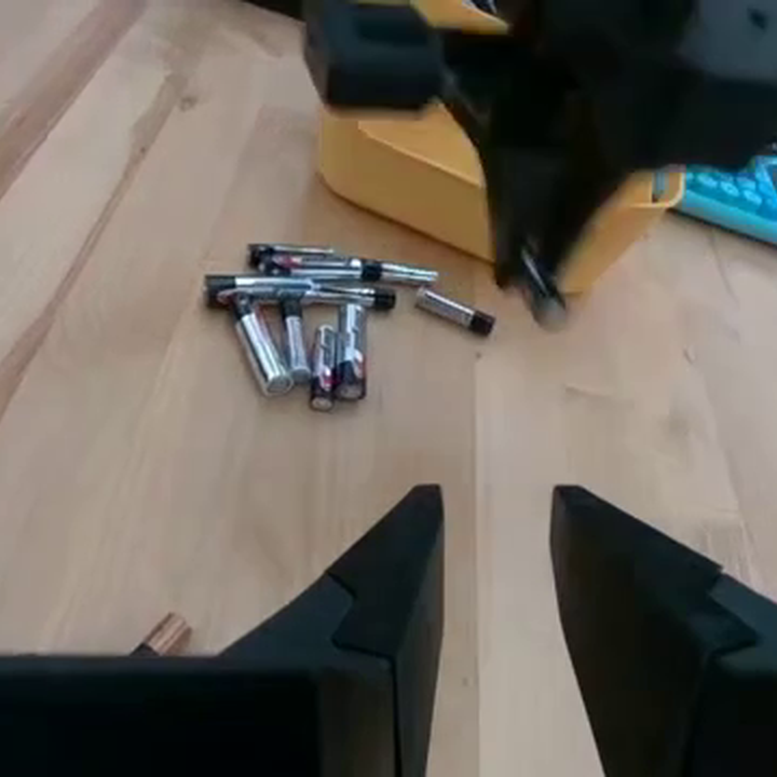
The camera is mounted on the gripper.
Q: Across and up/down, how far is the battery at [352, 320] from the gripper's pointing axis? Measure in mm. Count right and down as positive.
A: [-48, 30]
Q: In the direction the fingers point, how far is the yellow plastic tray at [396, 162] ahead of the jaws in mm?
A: 288
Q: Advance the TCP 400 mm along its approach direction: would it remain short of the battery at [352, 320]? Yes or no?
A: no
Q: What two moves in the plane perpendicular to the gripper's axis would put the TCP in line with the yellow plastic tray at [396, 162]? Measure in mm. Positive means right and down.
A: [-30, -39]
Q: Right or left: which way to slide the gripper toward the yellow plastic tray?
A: left
